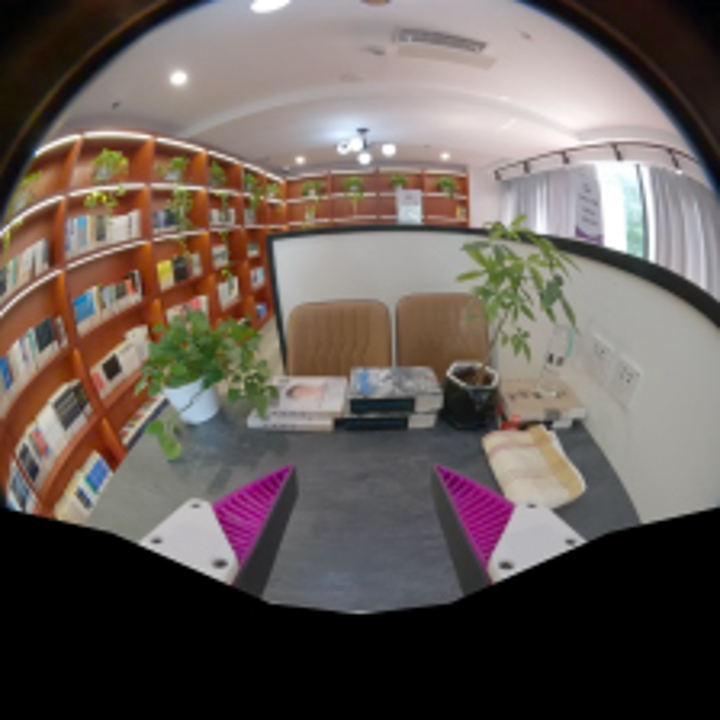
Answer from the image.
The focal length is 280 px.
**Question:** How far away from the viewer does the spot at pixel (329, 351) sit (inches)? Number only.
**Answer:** 44.2

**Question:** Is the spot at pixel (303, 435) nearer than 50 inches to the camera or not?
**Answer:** Yes.

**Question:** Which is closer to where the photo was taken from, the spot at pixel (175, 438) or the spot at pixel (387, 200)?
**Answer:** spot at pixel (175, 438)

